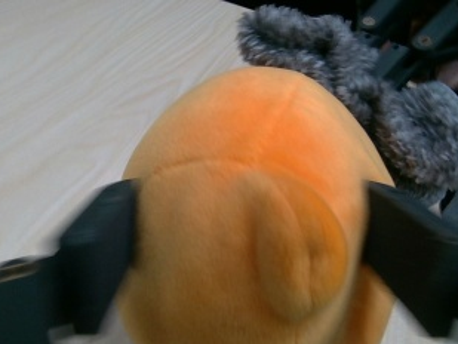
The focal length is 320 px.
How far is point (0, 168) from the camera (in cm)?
20.7
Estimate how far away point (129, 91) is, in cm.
28.0
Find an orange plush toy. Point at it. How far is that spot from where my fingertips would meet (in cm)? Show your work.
Where the fingertips would meet: at (246, 199), depth ≈ 11.4 cm
Orange plush toy: at (251, 283), depth ≈ 7.9 cm
Ahead = object depth - fingertip depth = 7.9 - 11.4 = -3.5 cm
Right of the fingertips ≈ -0.2 cm
Down from the fingertips ≈ 1.8 cm
Total distance = sqrt(ahead^2 + right^2 + down^2) = sqrt((-3.5)^2 + (-0.2)^2 + 1.8^2) = 3.9 cm
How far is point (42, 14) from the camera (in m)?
0.355
